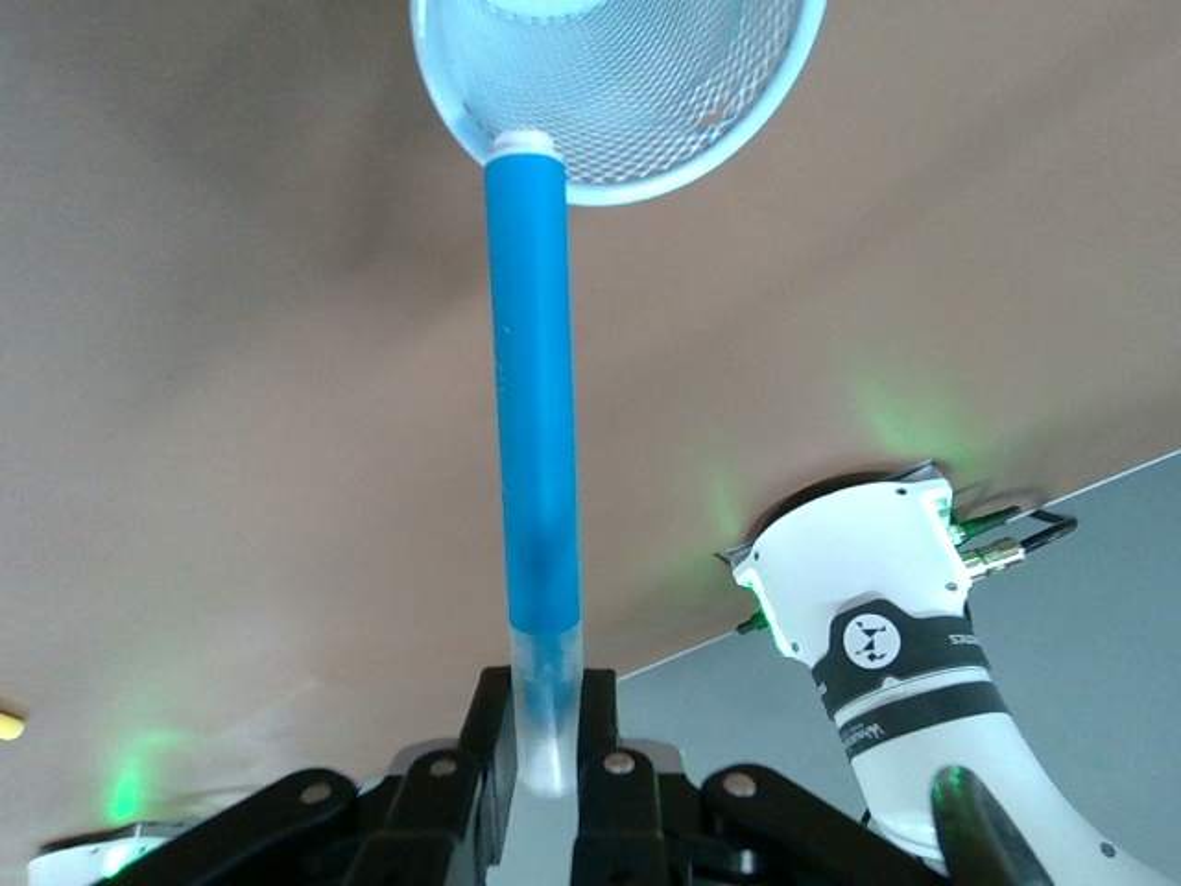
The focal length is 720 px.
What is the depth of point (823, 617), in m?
0.517
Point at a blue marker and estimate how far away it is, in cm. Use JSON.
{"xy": [526, 170], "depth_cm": 12.5}
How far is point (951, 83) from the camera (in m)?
0.285
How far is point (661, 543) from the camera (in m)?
0.567
